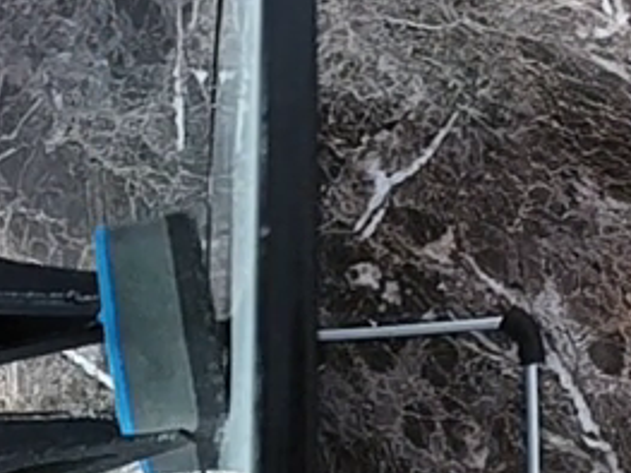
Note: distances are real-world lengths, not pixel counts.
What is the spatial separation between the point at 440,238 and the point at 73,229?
204mm

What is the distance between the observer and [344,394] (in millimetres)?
354

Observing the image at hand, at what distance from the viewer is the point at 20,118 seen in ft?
1.553

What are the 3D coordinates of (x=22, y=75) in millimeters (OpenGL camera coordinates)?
(-181, 100, -482)

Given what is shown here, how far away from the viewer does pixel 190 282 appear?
142 millimetres

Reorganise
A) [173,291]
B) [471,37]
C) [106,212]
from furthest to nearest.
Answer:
1. [106,212]
2. [471,37]
3. [173,291]

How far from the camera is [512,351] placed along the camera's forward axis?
0.329 metres

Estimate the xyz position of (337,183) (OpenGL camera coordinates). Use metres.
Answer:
(0.010, 0.024, -0.378)

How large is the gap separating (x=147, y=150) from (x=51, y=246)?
7.8 cm

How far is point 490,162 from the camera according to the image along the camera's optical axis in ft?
1.150

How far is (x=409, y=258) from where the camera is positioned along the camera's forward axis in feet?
1.170

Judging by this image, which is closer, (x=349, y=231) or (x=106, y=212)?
(x=349, y=231)

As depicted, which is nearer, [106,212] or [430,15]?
[430,15]

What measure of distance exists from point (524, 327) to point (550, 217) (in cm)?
4.7

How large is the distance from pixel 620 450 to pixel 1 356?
0.232 m

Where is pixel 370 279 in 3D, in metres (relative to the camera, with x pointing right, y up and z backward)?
(0.024, -0.019, -0.361)

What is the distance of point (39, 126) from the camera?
1.526 ft

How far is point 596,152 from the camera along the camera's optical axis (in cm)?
33.2

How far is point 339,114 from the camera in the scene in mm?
385

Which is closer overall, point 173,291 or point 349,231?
point 173,291

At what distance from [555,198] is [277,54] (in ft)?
0.910

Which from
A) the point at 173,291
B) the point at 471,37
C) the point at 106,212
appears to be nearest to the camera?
the point at 173,291

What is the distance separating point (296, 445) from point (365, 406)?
0.285 meters
